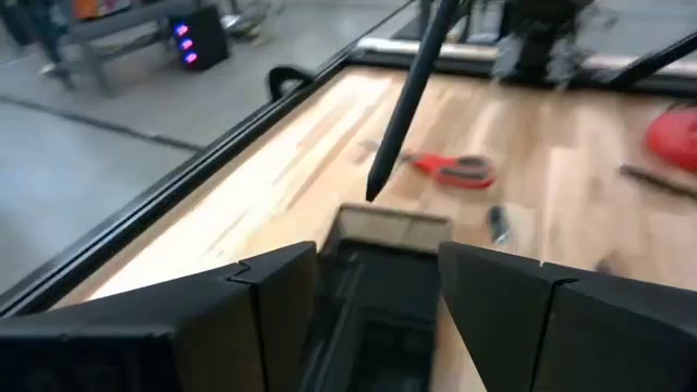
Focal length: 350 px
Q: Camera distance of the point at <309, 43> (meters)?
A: The camera is 3.743 meters from the point at <309, 43>.
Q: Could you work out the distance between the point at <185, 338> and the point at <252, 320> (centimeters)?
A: Roughly 2.0 centimeters.
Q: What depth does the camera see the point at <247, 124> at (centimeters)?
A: 57.0 centimeters from the camera.
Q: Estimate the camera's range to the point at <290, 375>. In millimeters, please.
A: Roughly 81 millimeters.
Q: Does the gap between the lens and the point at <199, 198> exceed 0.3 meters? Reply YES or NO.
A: YES
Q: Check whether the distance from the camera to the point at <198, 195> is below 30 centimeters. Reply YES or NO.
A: NO
